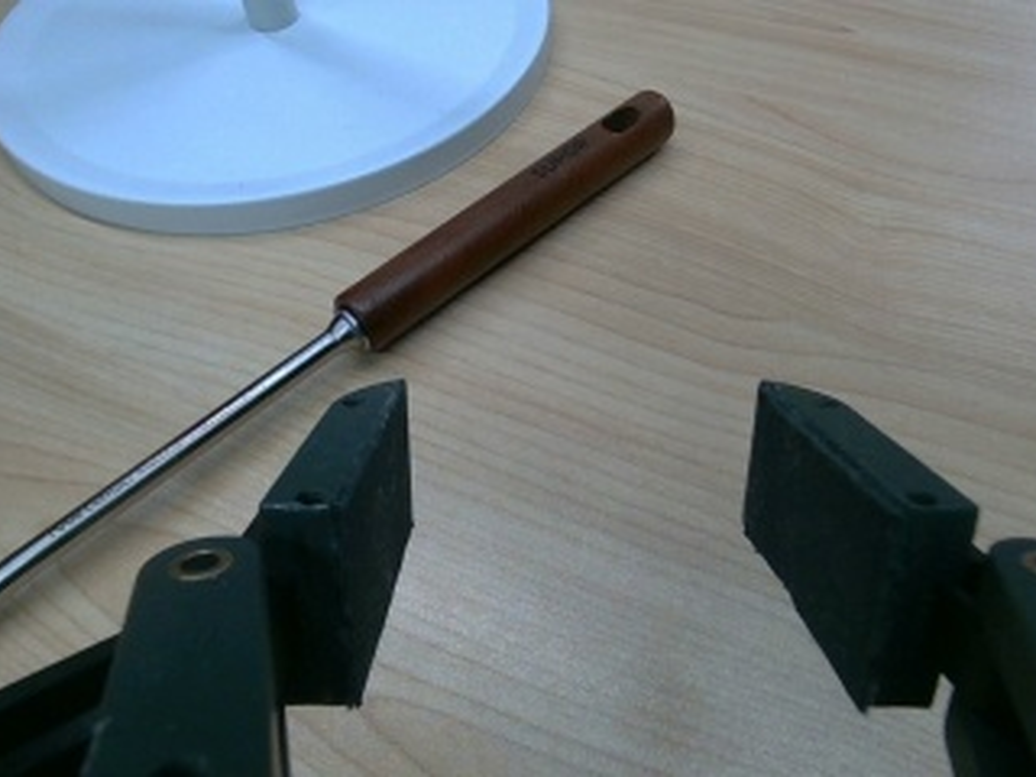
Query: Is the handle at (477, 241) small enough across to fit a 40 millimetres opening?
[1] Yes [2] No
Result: 1
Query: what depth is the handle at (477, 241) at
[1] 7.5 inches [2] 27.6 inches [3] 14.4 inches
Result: 1
